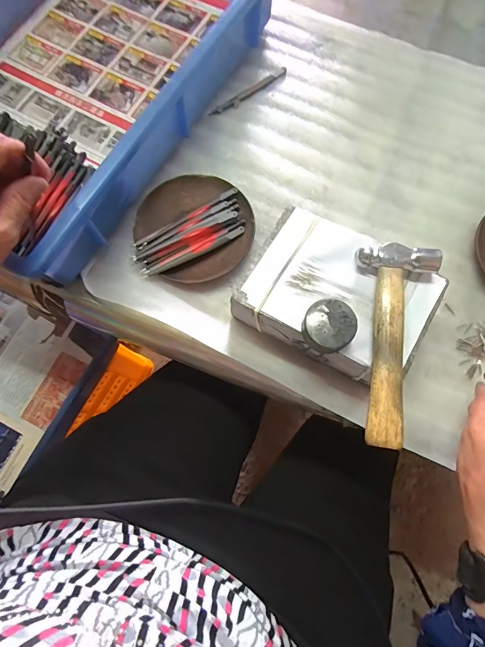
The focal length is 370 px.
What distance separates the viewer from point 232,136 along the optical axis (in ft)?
1.312

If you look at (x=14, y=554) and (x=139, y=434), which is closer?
(x=14, y=554)

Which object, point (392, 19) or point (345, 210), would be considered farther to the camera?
point (392, 19)

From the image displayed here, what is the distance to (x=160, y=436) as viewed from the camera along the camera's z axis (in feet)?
1.292

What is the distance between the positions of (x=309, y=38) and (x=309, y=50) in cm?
1.8

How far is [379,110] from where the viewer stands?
41.0cm

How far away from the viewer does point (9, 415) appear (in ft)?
2.009

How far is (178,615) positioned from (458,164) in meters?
0.474

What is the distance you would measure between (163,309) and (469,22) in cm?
51.1

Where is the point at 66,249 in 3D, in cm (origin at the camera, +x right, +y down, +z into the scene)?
(-14.9, -6.2, 31.2)

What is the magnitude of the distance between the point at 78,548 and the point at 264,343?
21.9cm

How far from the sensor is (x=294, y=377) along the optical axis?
0.328m

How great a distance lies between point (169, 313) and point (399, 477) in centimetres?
73.0

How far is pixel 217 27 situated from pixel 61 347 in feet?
1.715

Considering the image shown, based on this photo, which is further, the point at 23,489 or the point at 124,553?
the point at 23,489

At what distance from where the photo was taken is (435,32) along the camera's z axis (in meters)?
0.446

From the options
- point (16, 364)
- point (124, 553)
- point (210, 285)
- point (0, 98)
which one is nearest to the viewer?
point (124, 553)

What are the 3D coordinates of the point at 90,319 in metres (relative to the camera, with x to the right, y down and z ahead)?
(-0.158, -0.004, 0.384)

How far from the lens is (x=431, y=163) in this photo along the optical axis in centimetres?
39.2

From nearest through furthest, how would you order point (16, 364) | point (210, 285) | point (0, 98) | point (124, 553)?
point (124, 553), point (210, 285), point (0, 98), point (16, 364)

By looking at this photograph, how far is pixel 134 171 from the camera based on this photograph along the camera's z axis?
351mm

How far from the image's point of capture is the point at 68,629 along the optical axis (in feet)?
0.645

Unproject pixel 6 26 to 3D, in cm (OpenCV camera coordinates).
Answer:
(-27.4, -34.6, 43.0)
